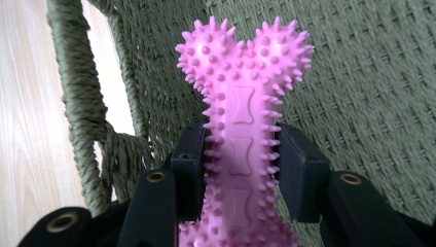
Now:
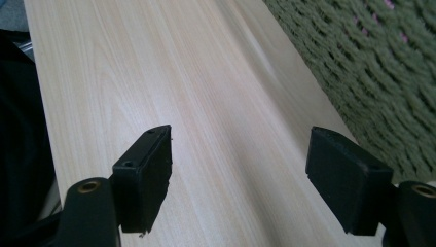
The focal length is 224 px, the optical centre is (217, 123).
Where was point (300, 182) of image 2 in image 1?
out of view
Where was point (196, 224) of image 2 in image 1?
out of view
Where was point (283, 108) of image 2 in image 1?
hidden
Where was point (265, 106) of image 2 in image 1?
hidden
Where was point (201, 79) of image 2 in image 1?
hidden
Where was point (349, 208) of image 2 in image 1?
on the gripper
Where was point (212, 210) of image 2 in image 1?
out of view
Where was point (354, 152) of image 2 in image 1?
on the gripper
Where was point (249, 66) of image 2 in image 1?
hidden
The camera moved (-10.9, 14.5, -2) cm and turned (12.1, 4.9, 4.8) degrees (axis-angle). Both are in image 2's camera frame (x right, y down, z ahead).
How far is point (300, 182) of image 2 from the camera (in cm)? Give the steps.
In image 1: out of view, so can't triangulate
Depth by eye ≈ 16.9 cm
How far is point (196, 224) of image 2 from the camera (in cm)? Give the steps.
In image 1: out of view, so can't triangulate
Depth by eye ≈ 17.2 cm
